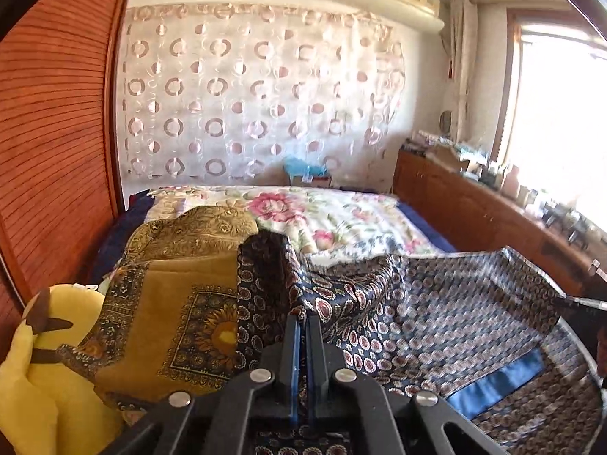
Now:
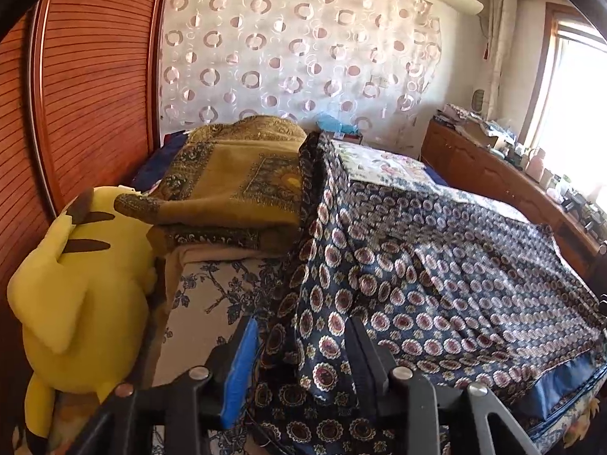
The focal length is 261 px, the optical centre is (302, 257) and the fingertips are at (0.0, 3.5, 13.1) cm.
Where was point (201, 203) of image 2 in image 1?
[129, 379]
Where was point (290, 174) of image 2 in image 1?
[223, 324]
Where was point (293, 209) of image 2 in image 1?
[222, 384]
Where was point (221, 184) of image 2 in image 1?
[152, 338]
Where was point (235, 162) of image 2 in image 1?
[166, 302]
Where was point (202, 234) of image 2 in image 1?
[142, 406]
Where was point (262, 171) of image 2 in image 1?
[191, 322]
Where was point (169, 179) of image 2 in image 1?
[103, 323]
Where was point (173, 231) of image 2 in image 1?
[114, 397]
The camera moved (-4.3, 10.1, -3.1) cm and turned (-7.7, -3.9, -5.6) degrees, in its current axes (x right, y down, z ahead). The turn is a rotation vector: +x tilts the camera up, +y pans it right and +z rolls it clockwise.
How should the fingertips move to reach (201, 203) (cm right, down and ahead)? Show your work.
In image 1: (129, 379)
Lens distortion: too large to triangulate
Estimated depth: about 19.8 cm
Right of the camera: about -8.3 cm
Down from the camera: about -4.4 cm
Offset = (right, down, depth) - fingertips = (-8.3, -4.4, 19.8) - (0.0, 3.5, 13.1) = (-8.3, -7.9, 6.7) cm
Between the fingers? no
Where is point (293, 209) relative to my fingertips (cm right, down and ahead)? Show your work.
In image 1: (222, 384)
Lens distortion: too large to triangulate
Estimated depth: about 20.7 cm
Right of the camera = (x - centre x) * depth / focal length = (293 - 302) * 20.7 / 261 = -0.7 cm
Down from the camera = (y - centre y) * depth / focal length = (209 - 257) * 20.7 / 261 = -3.8 cm
Offset = (right, down, depth) - fingertips = (-0.7, -3.8, 20.7) - (0.0, 3.5, 13.1) = (-0.7, -7.3, 7.6) cm
Between the fingers? no
